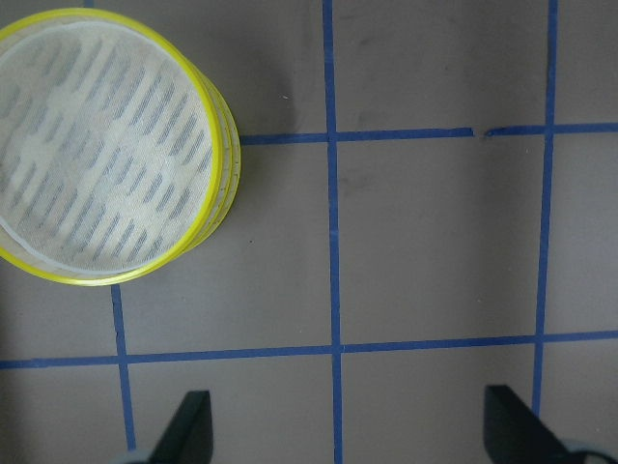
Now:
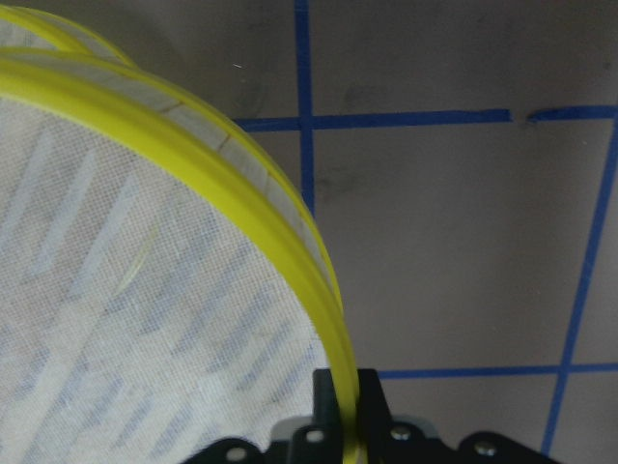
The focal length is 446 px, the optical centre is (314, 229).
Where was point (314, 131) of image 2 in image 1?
[337, 143]
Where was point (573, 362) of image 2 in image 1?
[545, 331]
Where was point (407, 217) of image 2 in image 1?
[405, 208]
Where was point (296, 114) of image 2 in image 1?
[325, 131]
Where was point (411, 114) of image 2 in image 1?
[405, 131]
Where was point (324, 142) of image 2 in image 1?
[344, 151]
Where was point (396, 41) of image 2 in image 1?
[392, 82]
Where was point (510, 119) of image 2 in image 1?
[473, 134]
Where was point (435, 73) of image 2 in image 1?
[419, 103]
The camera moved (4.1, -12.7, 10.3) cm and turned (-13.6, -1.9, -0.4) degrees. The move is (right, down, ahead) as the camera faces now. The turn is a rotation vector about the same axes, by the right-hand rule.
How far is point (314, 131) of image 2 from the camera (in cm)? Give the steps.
Same point in image 1: (337, 143)
Lens distortion: small
Without the rotation = (337, 143) rotated by (13.6, 1.9, 0.4) degrees = (355, 25)
Parallax in y = 25 − 131 = -106 px
Pixels from centre = 25 − 229 = -204 px
Depth = (focal length × move down − pixels from centre × move ahead) ÷ parallax = (446 × (-12.7) − (-204) × 10.3) ÷ (-106) = (-5664.2 − (-2101.2)) ÷ (-106) = -3563 ÷ (-106) = 33.6 cm
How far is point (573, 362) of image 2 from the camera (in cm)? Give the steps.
Same point in image 1: (545, 331)
Lens distortion: small
Without the rotation = (545, 331) rotated by (13.6, 1.9, 0.4) degrees = (557, 226)
Parallax in y = 226 − 362 = -136 px
Pixels from centre = 226 − 229 = -3 px
Depth = (focal length × move down − pixels from centre × move ahead) ÷ parallax = (446 × (-12.7) − (-3) × 10.3) ÷ (-136) = (-5664.2 − (-30.9)) ÷ (-136) = -5633.3 ÷ (-136) = 41.4 cm
